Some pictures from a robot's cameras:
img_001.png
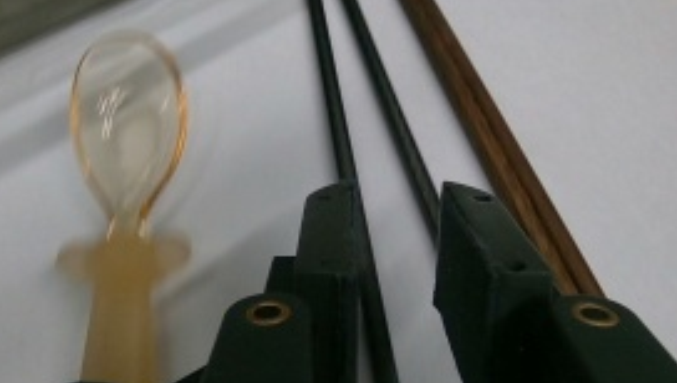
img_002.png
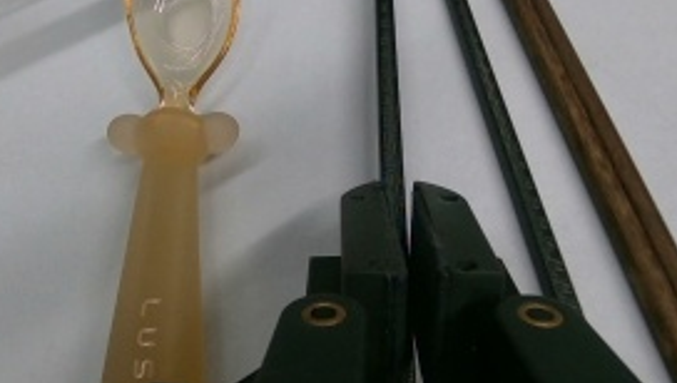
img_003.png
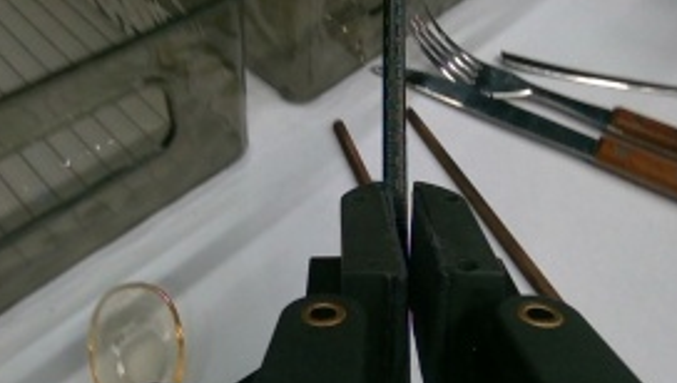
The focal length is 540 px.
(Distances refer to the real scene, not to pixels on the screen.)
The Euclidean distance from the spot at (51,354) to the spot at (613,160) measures 22.9 cm.
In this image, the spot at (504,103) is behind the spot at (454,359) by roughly 17.5 cm.
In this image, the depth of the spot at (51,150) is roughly 21.2 cm.
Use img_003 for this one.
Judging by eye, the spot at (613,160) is 23.3 cm from the camera.
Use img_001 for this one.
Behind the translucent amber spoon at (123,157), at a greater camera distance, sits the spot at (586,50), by 3.5 cm.
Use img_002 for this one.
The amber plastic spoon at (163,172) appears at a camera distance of 11.6 cm.
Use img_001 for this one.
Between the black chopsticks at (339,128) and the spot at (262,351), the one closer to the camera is the spot at (262,351).
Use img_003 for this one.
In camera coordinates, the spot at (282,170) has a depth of 22.3 cm.
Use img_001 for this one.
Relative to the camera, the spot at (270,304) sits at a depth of 7.2 cm.
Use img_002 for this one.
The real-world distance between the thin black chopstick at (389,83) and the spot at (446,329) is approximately 7.8 cm.
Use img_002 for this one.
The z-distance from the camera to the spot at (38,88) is 13.3 cm.
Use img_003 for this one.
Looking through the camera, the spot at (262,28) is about 22.4 cm away.
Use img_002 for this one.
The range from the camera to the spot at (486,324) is 7.4 cm.
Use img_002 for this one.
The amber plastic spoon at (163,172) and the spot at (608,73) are 12.0 cm apart.
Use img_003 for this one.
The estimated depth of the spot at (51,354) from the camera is 17.1 cm.
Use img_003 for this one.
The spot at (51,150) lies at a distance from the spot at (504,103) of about 19.6 cm.
